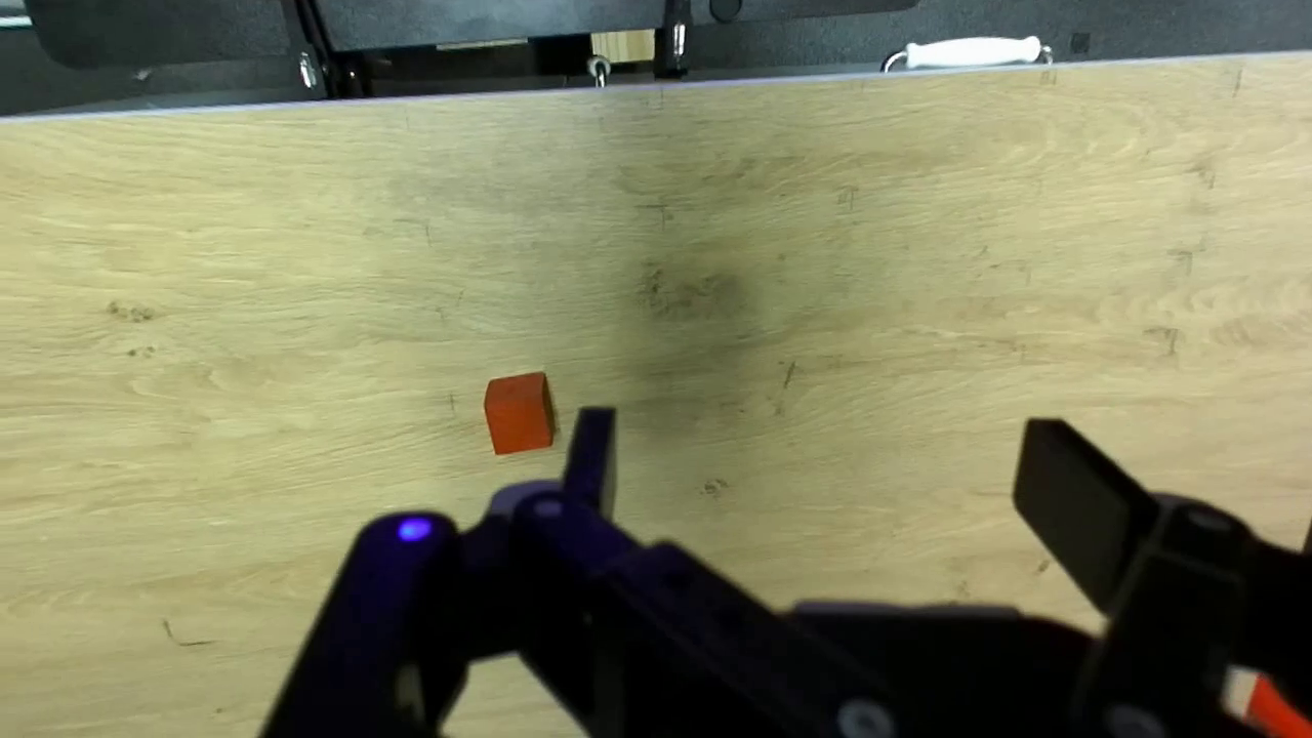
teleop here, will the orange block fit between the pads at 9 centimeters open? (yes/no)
yes
